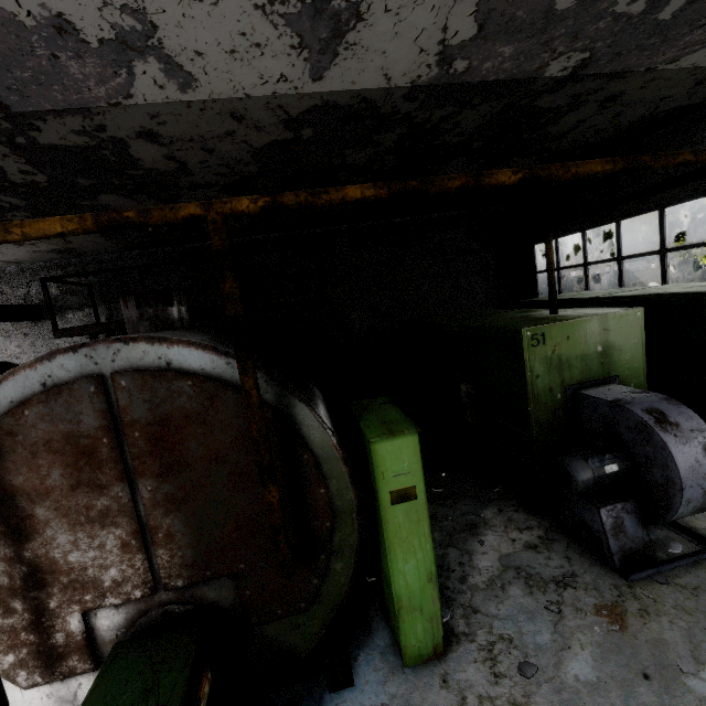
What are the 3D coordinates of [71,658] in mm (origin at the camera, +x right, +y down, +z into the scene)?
(-2381, 2577, 2982)

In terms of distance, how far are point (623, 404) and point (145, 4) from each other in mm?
6937

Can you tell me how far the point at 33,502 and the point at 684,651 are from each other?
5.95 meters

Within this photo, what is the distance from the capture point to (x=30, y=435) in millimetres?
2744

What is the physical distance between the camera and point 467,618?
4.03m

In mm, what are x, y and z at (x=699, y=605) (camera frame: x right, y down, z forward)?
(3707, 2693, 3771)

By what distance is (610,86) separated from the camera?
256 inches

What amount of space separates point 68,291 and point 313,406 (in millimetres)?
14378

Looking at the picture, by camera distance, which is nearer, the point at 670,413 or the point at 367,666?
the point at 367,666

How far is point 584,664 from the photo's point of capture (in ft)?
11.1

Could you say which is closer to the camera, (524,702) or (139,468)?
(139,468)

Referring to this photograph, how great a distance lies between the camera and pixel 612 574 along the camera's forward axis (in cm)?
431

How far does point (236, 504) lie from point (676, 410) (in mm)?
5157

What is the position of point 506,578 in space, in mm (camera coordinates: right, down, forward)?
(1955, 2866, 4484)

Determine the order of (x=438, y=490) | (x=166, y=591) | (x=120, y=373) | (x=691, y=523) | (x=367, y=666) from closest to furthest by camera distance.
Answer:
1. (x=120, y=373)
2. (x=166, y=591)
3. (x=367, y=666)
4. (x=691, y=523)
5. (x=438, y=490)

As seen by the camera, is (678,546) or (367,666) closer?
(367,666)

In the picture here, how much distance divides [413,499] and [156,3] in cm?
547

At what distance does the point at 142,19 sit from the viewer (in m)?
3.63

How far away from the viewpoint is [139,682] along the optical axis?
98.4 inches

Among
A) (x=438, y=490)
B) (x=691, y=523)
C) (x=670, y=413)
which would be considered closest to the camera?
(x=670, y=413)

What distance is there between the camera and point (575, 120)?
7742 mm

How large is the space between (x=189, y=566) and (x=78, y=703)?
1.54m

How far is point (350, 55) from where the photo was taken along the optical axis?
15.2 ft
